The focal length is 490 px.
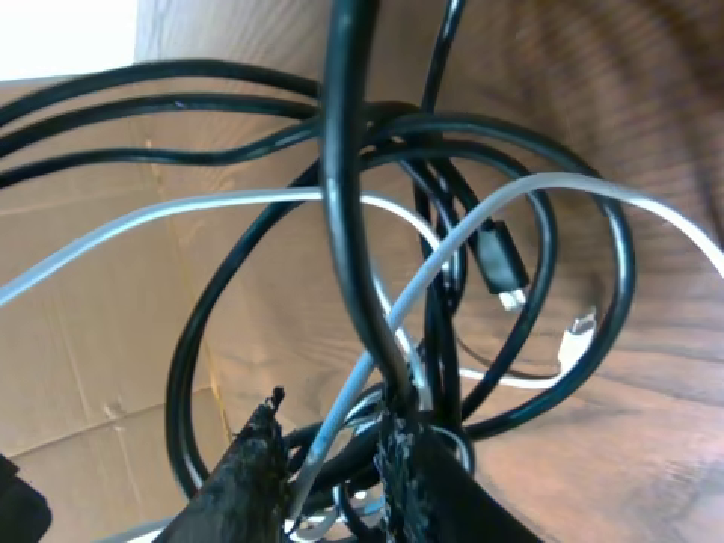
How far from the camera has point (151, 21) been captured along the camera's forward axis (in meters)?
0.639

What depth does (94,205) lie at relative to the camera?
2.687 ft

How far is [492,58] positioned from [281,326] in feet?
1.108

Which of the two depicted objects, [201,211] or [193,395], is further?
[193,395]

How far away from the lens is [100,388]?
78.4 centimetres

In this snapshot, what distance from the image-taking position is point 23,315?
0.738 m

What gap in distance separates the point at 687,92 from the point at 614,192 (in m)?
0.030

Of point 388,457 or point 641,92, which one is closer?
point 388,457

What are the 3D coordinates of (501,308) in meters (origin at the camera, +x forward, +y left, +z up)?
(0.203, -0.055, -0.015)

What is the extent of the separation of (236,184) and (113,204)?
48.2 centimetres

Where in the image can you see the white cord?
(214, 204)

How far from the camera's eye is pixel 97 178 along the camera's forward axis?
32.58 inches

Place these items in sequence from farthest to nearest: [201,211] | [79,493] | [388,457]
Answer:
[79,493] > [201,211] > [388,457]

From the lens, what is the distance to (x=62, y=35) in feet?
2.367

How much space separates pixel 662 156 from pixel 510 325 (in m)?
0.085

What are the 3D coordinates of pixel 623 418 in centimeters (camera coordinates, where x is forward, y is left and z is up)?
(16.7, -8.5, -4.8)

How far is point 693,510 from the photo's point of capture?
0.510 feet

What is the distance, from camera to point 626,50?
137mm
